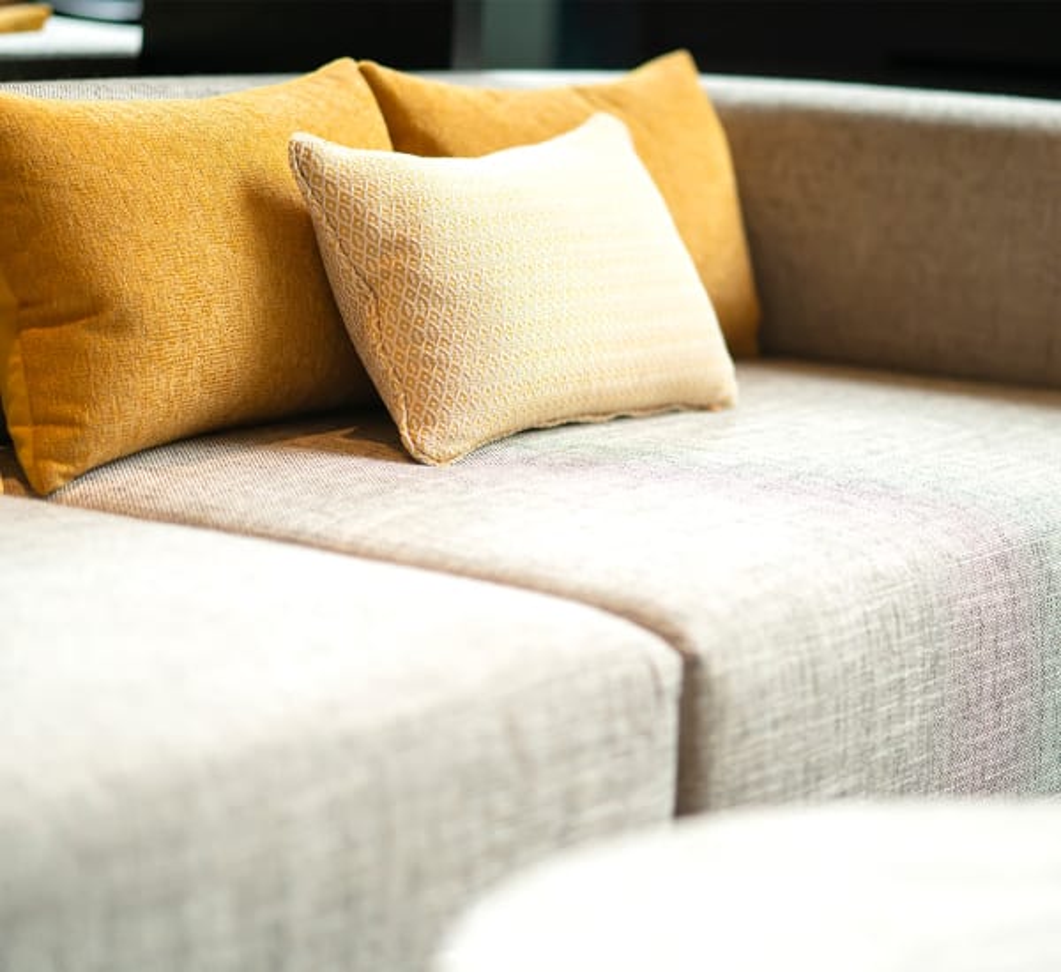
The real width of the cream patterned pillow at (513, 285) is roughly 0.4 m.
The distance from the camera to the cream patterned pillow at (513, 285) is 2.6 m.
